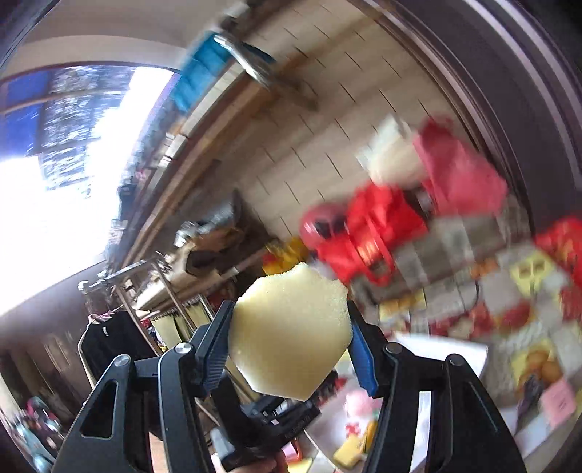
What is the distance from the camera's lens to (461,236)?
1.803ft

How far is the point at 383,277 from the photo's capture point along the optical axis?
72.0cm

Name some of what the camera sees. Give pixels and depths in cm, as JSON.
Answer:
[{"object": "pale yellow sponge", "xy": [289, 335], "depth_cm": 10.1}]

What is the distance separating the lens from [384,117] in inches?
32.48

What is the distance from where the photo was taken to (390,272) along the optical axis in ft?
2.24

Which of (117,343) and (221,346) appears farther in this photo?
(117,343)

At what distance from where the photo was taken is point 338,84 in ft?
2.79

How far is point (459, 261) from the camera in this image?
1.895ft

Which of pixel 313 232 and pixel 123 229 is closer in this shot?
pixel 313 232

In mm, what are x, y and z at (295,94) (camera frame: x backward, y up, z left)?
(-716, 581, -28)

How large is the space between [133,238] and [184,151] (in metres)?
0.89

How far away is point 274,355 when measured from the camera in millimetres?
98

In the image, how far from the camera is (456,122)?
614mm

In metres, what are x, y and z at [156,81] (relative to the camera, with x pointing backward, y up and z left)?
(-1.369, 1.523, 1.222)

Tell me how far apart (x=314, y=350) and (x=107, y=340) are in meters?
1.21

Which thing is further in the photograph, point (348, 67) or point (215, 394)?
point (348, 67)

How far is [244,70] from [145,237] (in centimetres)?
118.0

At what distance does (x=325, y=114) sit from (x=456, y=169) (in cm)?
67.5
